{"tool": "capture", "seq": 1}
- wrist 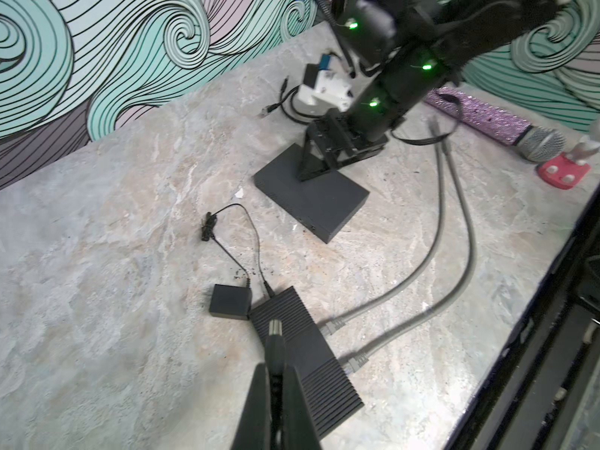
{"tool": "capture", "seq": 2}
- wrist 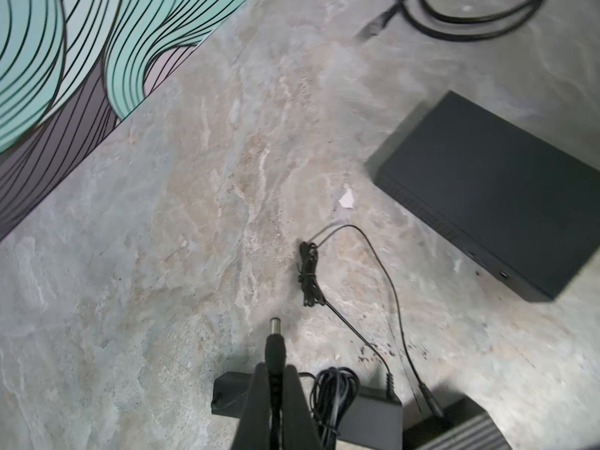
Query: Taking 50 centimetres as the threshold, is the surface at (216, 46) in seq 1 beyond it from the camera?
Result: Yes
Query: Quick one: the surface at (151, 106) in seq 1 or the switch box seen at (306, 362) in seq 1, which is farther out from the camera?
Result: surface at (151, 106) in seq 1
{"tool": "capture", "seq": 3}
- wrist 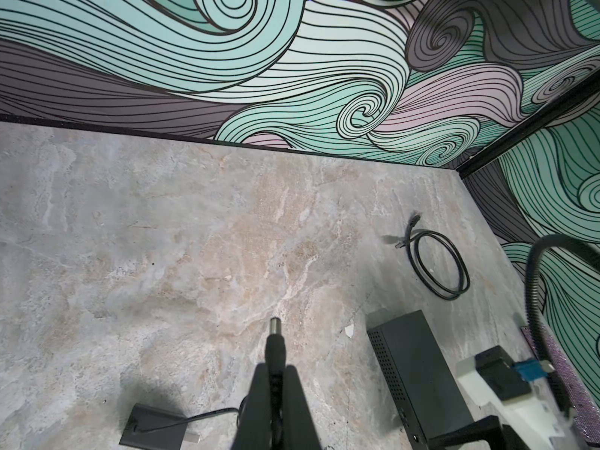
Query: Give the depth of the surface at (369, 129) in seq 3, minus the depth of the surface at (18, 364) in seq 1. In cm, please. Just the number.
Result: 29.0
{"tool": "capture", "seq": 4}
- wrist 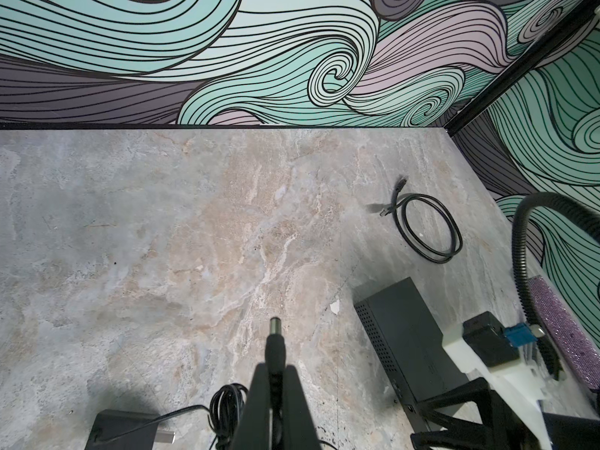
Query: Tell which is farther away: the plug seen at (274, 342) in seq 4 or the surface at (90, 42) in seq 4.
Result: surface at (90, 42) in seq 4
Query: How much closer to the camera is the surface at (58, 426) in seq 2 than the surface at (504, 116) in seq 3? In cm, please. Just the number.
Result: 43.4
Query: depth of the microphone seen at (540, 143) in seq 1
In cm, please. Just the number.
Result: 46.7
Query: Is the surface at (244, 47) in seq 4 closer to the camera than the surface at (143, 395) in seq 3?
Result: No
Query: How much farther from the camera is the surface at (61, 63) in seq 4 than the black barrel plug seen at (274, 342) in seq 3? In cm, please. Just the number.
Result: 17.2
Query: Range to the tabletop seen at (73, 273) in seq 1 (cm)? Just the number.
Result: 33.6
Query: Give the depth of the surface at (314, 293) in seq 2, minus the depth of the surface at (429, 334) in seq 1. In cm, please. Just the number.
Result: -10.7
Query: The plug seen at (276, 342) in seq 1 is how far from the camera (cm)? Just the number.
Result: 9.9
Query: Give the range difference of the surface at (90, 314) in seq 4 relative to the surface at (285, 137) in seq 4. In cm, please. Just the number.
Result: -24.0
